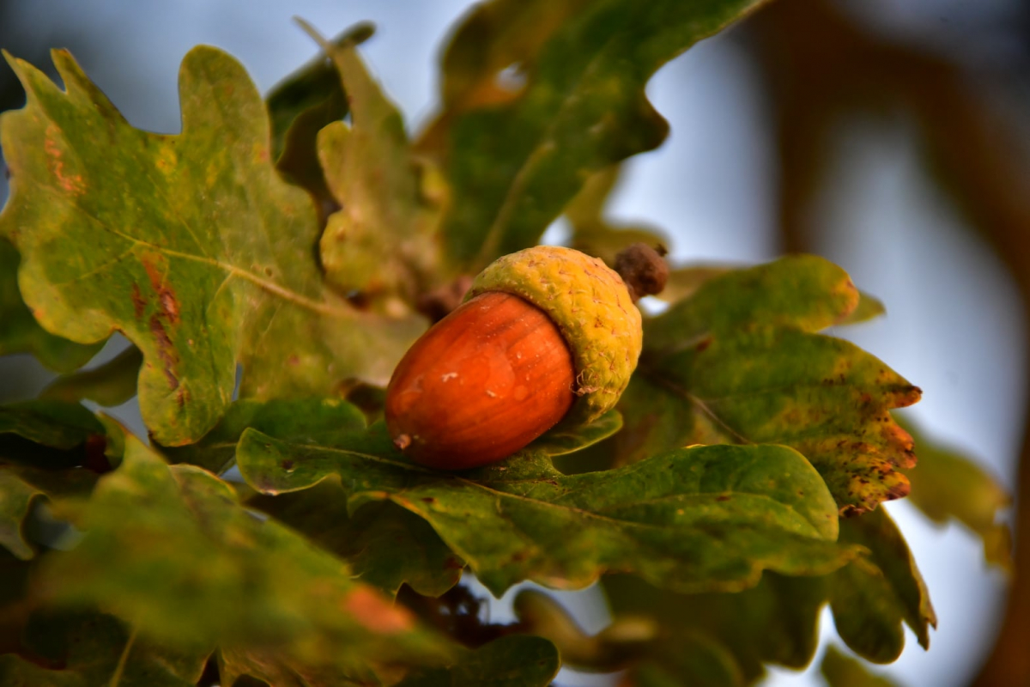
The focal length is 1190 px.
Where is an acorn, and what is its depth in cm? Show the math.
Pixel: (515, 360)
Endpoints: (393, 442), (624, 285)
Size in the image = sqrt((624 - 393)^2 + (442 - 285)^2) = 279 px
True size: about 2.6 cm
Distance from the camera = focal length * true size / size in the image = 1190 * 2.6 / 279 = 11.1 cm
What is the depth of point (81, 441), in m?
0.112
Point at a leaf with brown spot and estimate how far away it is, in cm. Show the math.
Pixel: (586, 512)
Endpoints: (241, 471), (854, 553)
Size in the image = sqrt((854 - 241)^2 + (553 - 471)^2) = 618 px
True size: about 5.1 cm
Distance from the camera = focal length * true size / size in the image = 1190 * 5.1 / 618 = 9.8 cm
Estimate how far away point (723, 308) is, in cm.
13.1
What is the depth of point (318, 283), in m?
0.128
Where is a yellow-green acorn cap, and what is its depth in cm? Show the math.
Pixel: (577, 316)
Endpoints: (527, 248), (627, 384)
Size in the image = sqrt((627 - 527)^2 + (384 - 248)^2) = 169 px
True size: about 1.6 cm
Distance from the camera = focal length * true size / size in the image = 1190 * 1.6 / 169 = 11.3 cm
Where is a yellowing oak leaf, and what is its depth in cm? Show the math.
Pixel: (772, 379)
Endpoints: (645, 336), (911, 439)
Size in the image = sqrt((911 - 645)^2 + (439 - 336)^2) = 285 px
True size: about 3.0 cm
Distance from the camera = focal length * true size / size in the image = 1190 * 3.0 / 285 = 12.5 cm
